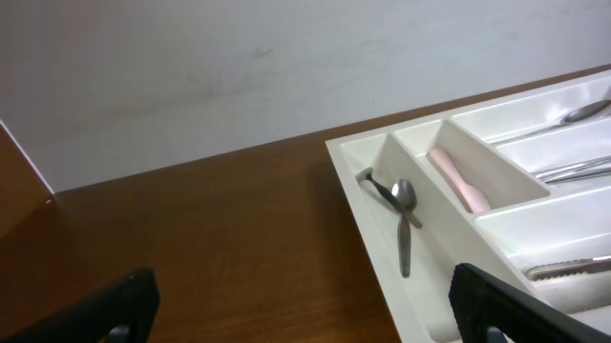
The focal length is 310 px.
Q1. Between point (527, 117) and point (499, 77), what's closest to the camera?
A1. point (527, 117)

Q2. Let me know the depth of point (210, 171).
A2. around 0.579 m

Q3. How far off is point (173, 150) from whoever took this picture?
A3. around 0.630 m

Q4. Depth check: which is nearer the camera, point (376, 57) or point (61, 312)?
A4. point (61, 312)

